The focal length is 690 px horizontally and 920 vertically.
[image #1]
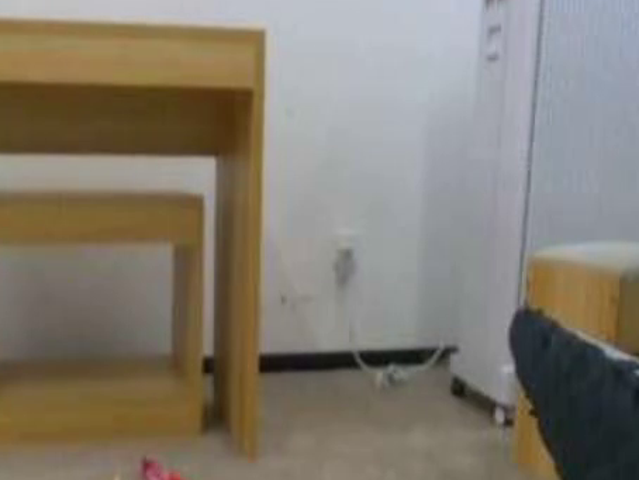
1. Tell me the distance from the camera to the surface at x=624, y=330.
1.59 metres
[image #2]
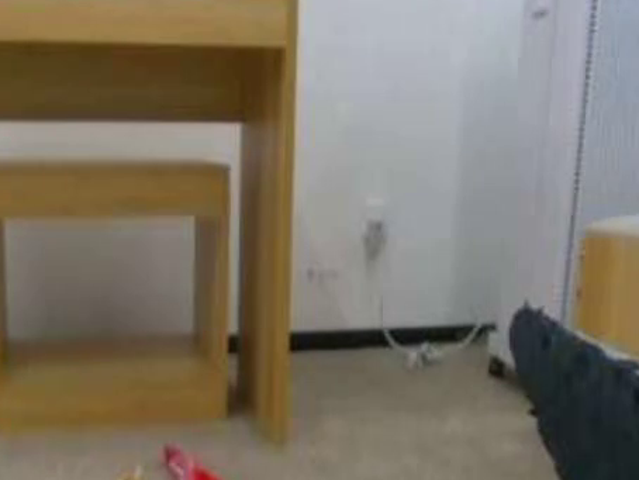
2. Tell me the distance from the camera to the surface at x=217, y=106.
1.79 metres
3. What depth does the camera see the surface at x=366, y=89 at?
2.24 metres
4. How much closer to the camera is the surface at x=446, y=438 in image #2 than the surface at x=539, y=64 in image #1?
0.26 metres
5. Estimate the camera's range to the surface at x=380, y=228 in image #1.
2.44 metres
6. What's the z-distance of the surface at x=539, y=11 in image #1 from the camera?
1.92 metres
